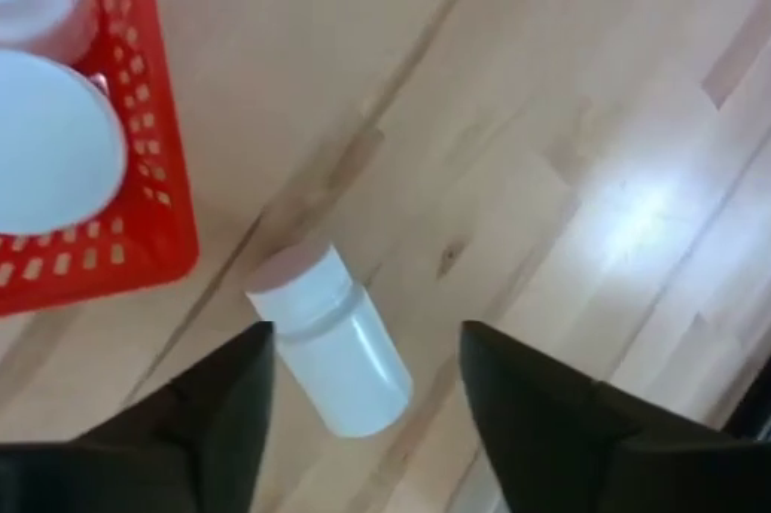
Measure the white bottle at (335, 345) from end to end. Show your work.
True size: about 7.6 cm
Edges: (284, 252), (381, 429)
Size in pixels = sqrt((381 - 284)^2 + (429 - 252)^2) = 202 px
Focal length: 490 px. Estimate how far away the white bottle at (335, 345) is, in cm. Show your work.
Depth = focal length * true size / size in pixels = 490 * 7.6 / 202 = 18.4 cm
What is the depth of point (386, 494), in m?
0.24
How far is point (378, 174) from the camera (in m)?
0.20
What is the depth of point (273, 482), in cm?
21.6
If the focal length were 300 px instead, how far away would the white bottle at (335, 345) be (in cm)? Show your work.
Depth = focal length * true size / size in pixels = 300 * 7.6 / 202 = 11.3 cm
